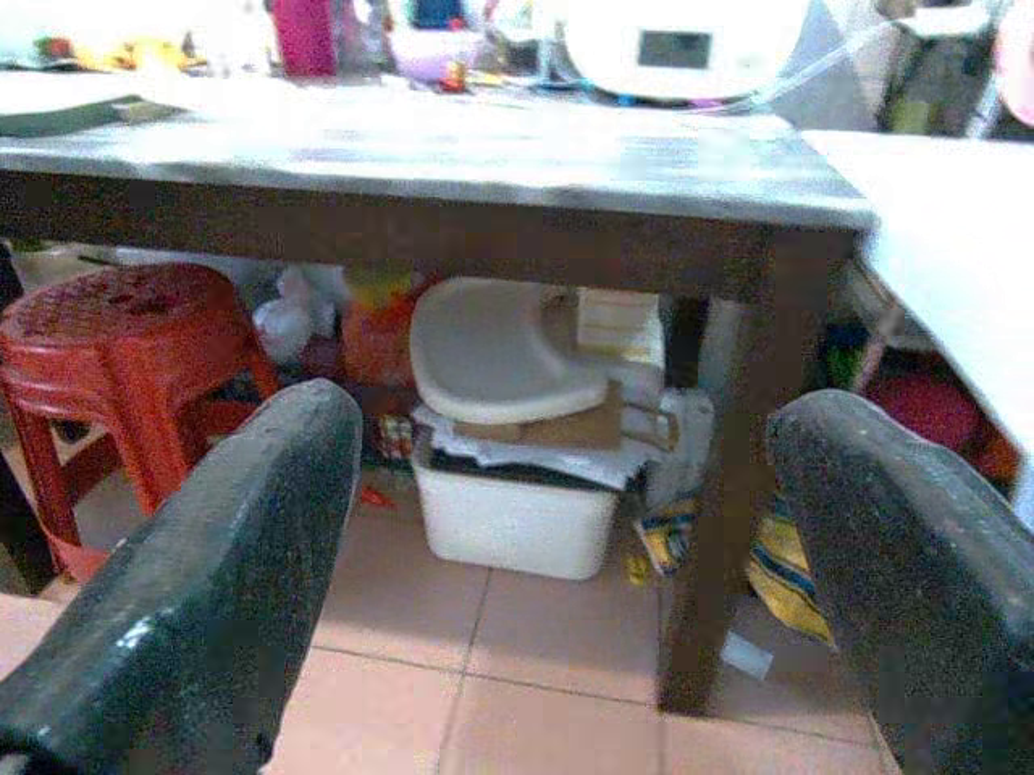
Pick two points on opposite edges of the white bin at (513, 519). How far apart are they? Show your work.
Actual size ≈ 29.6 cm
Opposite edges: (419, 489), (605, 550)
Size in pixels = √((605 − 419)² + (550 − 489)²) = 196 px
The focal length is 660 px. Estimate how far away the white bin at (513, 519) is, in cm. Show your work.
Distance = focal length × actual size ÷ size in pixels = 660 × 29.6 ÷ 196 = 99.7 cm
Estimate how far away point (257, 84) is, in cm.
78.0
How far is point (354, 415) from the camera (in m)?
0.099
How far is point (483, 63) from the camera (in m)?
0.967
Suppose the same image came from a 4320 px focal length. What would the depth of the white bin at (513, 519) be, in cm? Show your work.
Distance = focal length × actual size ÷ size in pixels = 4320 × 29.6 ÷ 196 = 652.4 cm
